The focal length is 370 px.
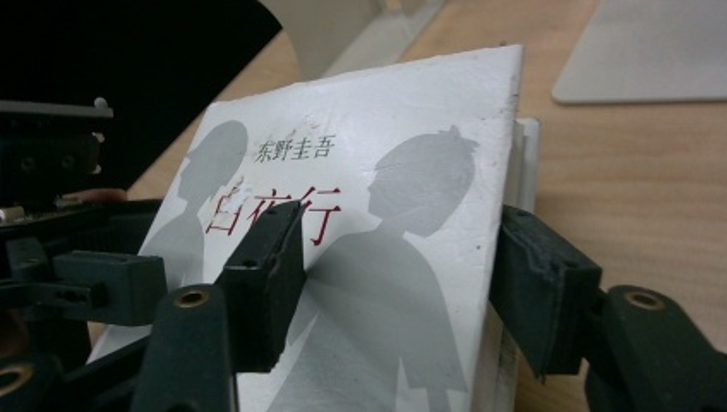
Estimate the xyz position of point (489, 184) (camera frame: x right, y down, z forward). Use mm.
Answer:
(30, -5, 88)

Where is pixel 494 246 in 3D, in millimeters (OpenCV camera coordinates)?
(30, 9, 84)

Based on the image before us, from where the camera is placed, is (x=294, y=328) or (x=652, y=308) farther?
(x=294, y=328)

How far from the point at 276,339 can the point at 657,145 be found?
15.7 cm

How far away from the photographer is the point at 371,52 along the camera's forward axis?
0.334 m

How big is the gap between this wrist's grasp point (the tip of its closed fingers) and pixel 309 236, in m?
0.025

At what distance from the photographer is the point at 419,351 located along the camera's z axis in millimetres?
81

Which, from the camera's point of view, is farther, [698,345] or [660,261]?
[660,261]

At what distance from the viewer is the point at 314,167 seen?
0.134m

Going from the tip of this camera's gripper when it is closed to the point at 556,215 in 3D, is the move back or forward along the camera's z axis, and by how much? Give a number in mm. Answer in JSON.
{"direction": "forward", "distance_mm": 36}

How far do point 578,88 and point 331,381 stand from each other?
0.576ft

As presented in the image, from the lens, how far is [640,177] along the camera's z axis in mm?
140

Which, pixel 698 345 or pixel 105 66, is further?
pixel 105 66

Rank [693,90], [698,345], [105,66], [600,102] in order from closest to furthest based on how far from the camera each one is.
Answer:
1. [698,345]
2. [693,90]
3. [600,102]
4. [105,66]

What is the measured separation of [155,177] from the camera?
1.460 feet

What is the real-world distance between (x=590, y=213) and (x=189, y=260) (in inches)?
6.41

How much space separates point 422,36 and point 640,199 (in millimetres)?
224

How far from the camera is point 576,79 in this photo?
18.3cm

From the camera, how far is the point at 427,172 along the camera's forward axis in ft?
0.323

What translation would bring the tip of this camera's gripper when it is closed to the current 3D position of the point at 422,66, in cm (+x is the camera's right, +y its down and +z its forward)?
(1.2, -5.4, 1.4)

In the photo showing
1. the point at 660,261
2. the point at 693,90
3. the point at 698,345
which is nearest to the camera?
the point at 698,345

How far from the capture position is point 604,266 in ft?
0.420

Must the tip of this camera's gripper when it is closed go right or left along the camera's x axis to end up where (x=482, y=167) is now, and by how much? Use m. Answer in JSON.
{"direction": "right", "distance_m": 0.021}

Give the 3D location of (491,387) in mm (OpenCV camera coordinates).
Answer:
(30, 42, 86)

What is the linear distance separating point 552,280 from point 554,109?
0.473 feet

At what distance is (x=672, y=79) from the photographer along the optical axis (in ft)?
0.511
